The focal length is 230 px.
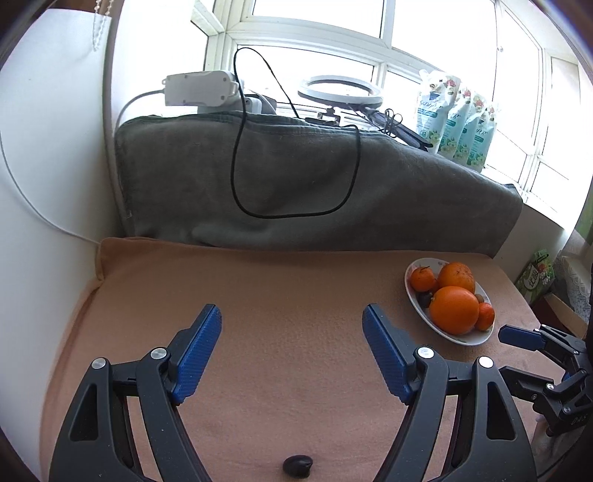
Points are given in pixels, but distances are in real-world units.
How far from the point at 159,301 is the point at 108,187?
7.73 inches

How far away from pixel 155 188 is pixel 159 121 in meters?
0.10

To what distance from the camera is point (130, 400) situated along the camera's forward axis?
14.0 centimetres

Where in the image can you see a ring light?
[339,89]

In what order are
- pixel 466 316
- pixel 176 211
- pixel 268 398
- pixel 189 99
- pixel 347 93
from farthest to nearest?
1. pixel 347 93
2. pixel 176 211
3. pixel 189 99
4. pixel 466 316
5. pixel 268 398

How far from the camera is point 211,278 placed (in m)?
0.29

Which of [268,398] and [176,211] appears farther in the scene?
[176,211]

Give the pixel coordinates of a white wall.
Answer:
[45,185]

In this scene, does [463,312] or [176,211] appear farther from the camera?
[176,211]

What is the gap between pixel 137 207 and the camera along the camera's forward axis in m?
0.28

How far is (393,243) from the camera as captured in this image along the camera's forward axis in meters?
0.36

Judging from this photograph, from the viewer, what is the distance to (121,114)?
0.22m

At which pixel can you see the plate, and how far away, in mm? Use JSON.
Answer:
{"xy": [463, 339], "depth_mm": 221}

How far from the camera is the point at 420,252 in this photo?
1.269 ft

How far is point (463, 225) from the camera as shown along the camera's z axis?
35.9cm

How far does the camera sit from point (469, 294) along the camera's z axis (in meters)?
0.23

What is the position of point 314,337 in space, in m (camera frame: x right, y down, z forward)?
(0.025, 0.102, 0.243)

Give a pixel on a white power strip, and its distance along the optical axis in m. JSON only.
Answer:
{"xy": [200, 89], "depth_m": 0.227}

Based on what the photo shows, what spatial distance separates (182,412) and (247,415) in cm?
6.2

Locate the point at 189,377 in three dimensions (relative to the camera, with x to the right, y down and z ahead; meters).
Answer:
(-0.039, 0.049, 0.069)

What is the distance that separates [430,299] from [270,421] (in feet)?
0.84
